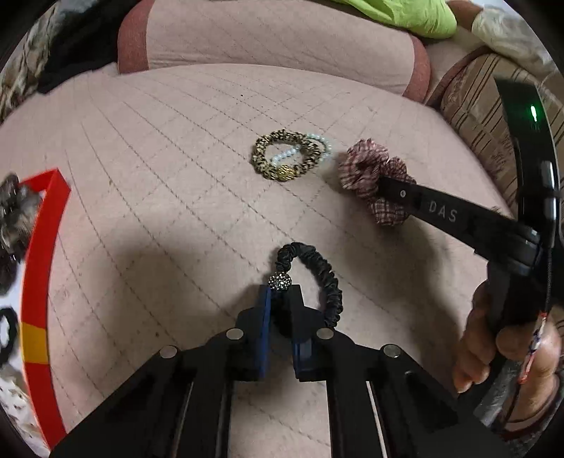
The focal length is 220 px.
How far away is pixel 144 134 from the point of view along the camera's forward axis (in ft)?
0.560

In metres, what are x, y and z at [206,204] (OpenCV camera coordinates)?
(-0.053, -0.023, 0.149)

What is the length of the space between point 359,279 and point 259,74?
339 millimetres

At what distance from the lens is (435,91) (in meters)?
0.406

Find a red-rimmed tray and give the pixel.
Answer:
(38, 267)

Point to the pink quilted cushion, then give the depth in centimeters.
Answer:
(158, 175), 15.1 centimeters

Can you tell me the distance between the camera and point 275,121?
212mm

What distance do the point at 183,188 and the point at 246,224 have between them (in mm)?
58

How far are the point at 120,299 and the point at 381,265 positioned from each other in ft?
0.609

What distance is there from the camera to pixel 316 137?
0.686ft

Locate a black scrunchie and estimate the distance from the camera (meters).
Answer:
(325,278), 0.136 meters

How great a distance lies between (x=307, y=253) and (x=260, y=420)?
0.361ft

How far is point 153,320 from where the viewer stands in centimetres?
10.4

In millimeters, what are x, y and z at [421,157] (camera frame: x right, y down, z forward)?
(202, -113, 248)

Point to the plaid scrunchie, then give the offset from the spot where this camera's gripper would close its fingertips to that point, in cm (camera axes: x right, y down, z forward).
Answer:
[363, 169], offset (7.0, -9.1, 3.7)

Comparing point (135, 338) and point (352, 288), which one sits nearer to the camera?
point (135, 338)

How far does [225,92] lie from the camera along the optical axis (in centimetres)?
22.9

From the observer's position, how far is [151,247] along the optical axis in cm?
12.5

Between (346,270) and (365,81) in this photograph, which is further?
(365,81)

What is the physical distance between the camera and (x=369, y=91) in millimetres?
344

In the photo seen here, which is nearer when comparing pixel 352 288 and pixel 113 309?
pixel 113 309
